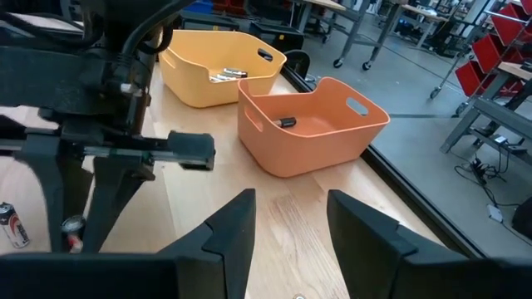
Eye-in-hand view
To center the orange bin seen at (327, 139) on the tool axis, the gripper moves 6.1 cm to the right and 4.5 cm down.
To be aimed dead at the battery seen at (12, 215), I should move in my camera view down.
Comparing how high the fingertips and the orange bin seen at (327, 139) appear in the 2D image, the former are lower.
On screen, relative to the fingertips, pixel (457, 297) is lower.
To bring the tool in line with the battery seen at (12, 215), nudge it left.
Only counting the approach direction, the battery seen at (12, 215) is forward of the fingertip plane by 6.7 cm.
